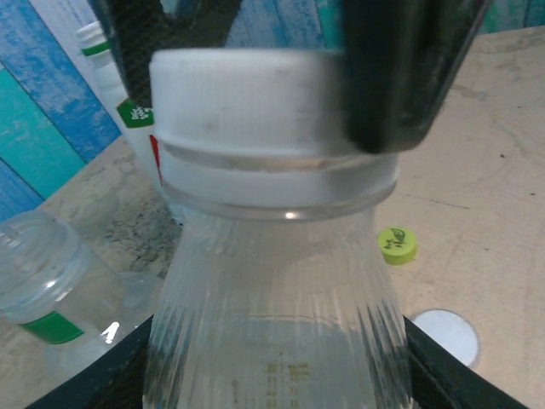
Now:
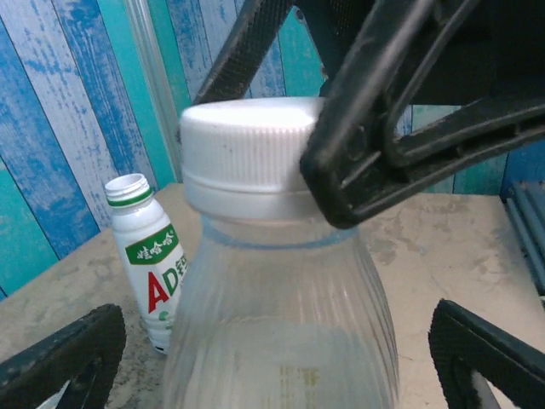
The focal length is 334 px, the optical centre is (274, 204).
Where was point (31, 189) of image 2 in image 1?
[39, 91]
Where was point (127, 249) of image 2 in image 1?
[118, 109]
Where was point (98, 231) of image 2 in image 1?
[120, 134]
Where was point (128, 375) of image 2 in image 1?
[157, 252]
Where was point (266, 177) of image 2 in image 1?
moved
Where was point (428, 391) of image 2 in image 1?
[489, 237]
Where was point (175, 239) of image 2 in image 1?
hidden
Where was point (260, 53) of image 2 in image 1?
moved
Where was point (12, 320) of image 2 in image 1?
[51, 219]
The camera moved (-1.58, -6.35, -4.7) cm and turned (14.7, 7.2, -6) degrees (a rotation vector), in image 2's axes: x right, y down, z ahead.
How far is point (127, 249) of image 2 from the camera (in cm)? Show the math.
Match in image 1: (118, 109)
Lens distortion: small
Without the rotation = (118, 109) rotated by (-14.7, -7.2, 6) degrees = (79, 176)
Disparity in y = 176 - 249 = -73 px
Pixels from centre = 176 - 204 = -28 px
Depth = (focal length * move down - pixels from centre * move ahead) / disparity = (334 * (-6.35) - (-28) * (-4.7)) / (-73) = (-2120.9 - 131.6) / (-73) = -2252.5 / (-73) = 30.9 cm
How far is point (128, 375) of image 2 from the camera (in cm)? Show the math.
Match in image 1: (157, 252)
Lens distortion: small
Without the rotation = (157, 252) rotated by (-14.7, -7.2, 6) degrees = (87, 334)
Disparity in x = 87 - 128 = -41 px
Pixels from centre = 87 - 274 = -187 px
Depth = (focal length * move right - pixels from centre * move ahead) / disparity = (334 * (-1.58) - (-187) * (-4.7)) / (-41) = (-527.72 - 878.9) / (-41) = -1406.62 / (-41) = 34.3 cm
